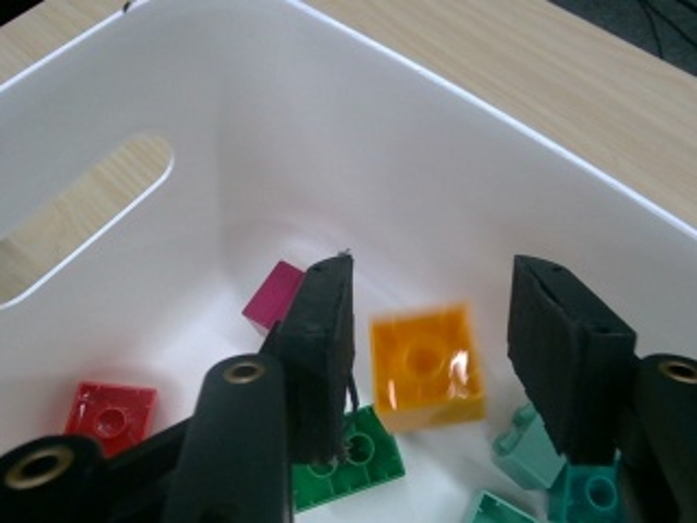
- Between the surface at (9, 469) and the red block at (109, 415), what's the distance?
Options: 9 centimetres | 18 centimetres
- 18 centimetres
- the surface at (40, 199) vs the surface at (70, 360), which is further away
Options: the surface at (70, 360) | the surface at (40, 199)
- the surface at (70, 360)
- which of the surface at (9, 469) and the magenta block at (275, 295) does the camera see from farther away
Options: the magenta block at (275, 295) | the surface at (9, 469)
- the magenta block at (275, 295)
